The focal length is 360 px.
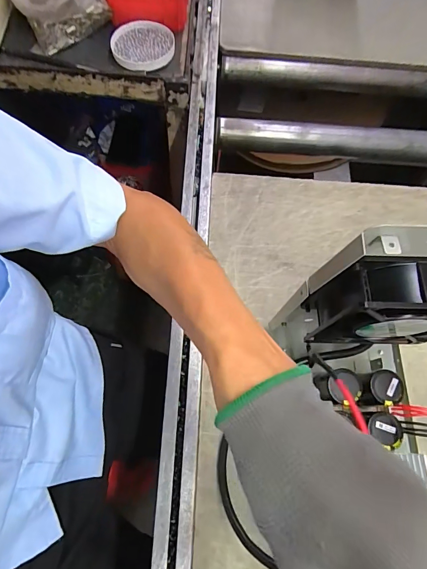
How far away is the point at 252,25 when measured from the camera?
2.036 ft

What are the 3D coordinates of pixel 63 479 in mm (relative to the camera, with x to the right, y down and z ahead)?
(-204, 265, 474)

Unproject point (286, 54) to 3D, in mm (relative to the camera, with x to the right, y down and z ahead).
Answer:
(123, -386, 615)

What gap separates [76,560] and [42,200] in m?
0.515

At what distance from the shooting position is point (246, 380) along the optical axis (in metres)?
0.192

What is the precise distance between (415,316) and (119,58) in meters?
0.555

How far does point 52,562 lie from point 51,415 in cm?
20.3

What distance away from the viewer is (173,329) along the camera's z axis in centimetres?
43.2

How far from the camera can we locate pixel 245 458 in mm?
177

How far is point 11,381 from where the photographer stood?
1.040ft

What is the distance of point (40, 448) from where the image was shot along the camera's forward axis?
442 millimetres

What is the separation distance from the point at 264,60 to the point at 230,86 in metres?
0.075

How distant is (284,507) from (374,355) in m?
0.309

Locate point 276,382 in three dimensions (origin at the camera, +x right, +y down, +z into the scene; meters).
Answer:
(0.034, 0.052, 0.191)

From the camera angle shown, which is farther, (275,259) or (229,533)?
(275,259)

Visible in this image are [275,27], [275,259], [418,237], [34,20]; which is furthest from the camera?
[275,27]

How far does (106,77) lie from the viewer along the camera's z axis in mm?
543

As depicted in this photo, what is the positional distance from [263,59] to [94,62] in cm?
28.1

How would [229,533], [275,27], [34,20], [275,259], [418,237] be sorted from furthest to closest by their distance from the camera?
[275,27]
[34,20]
[275,259]
[229,533]
[418,237]

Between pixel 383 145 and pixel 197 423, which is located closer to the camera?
pixel 197 423

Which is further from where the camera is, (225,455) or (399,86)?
(399,86)

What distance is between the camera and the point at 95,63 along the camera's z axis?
21.83 inches

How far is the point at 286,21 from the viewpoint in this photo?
62.0 centimetres
